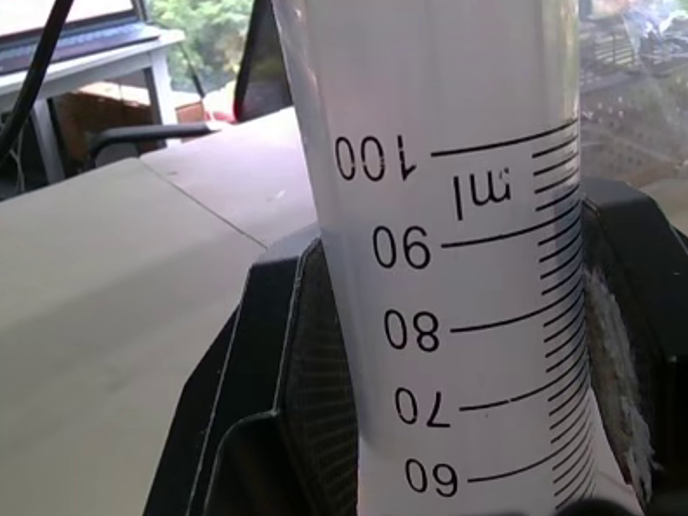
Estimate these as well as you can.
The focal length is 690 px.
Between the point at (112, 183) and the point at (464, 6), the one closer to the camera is the point at (464, 6).
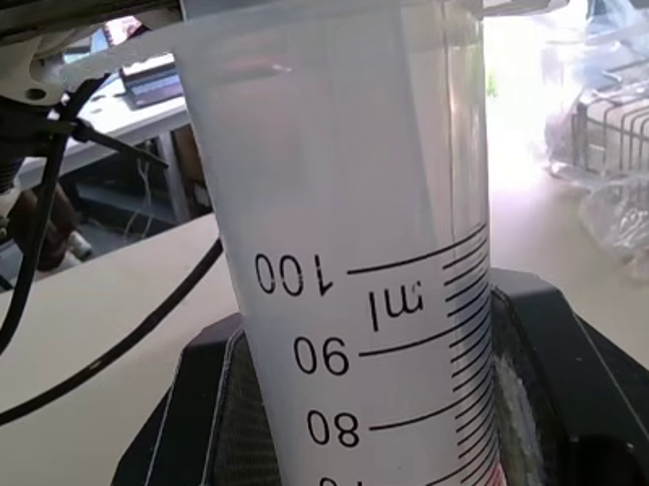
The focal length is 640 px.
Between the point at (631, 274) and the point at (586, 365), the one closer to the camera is the point at (586, 365).
